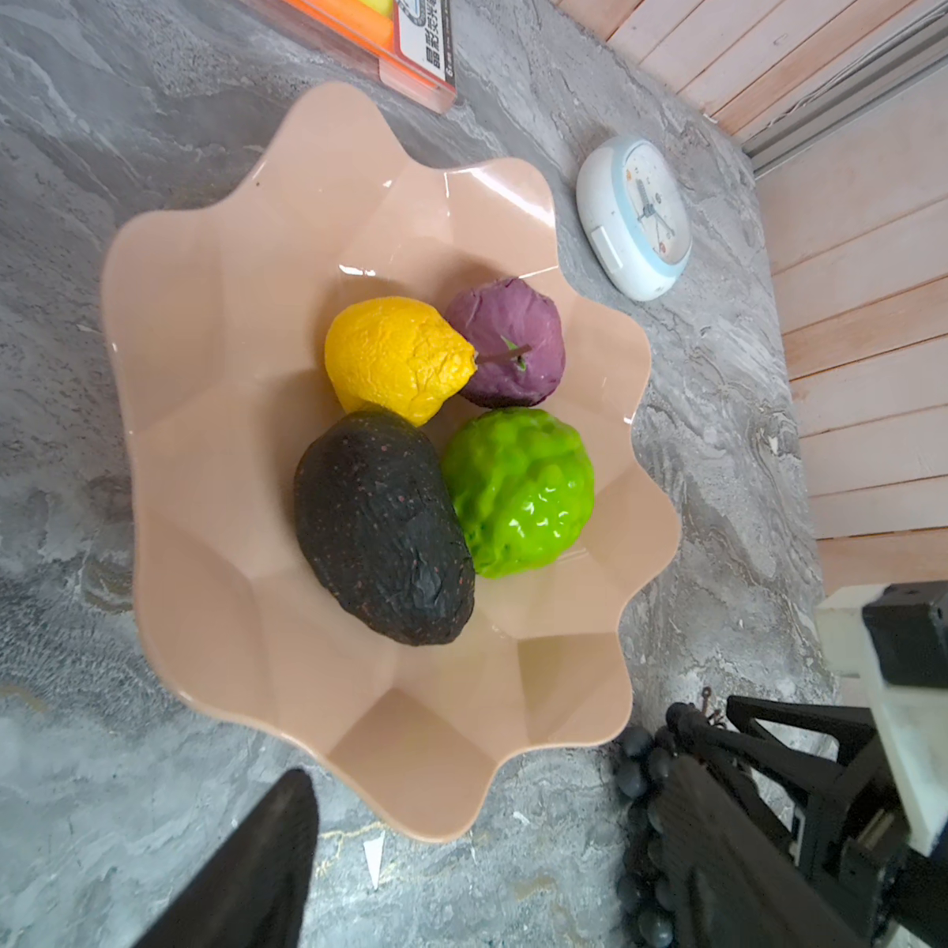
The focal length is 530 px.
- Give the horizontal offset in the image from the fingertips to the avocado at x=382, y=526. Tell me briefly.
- Looks like 1.4 in to the left.
